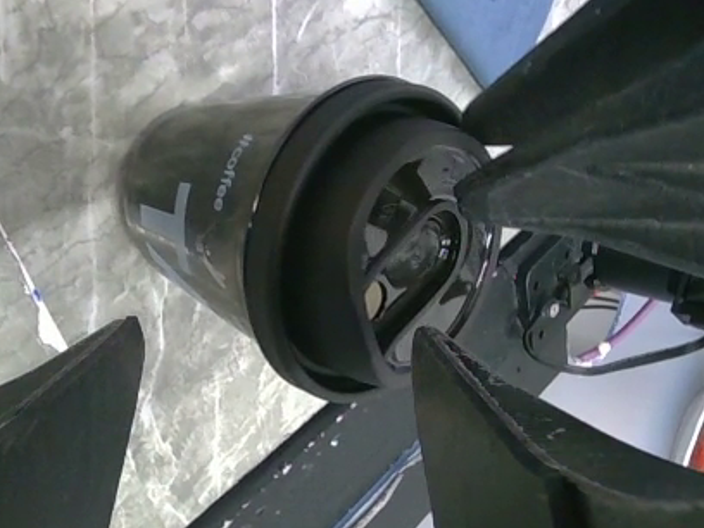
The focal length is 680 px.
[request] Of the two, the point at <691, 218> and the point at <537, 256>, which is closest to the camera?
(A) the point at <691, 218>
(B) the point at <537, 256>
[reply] A
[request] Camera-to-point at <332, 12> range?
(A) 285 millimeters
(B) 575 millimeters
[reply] A
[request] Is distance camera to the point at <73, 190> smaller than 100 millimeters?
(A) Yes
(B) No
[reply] B
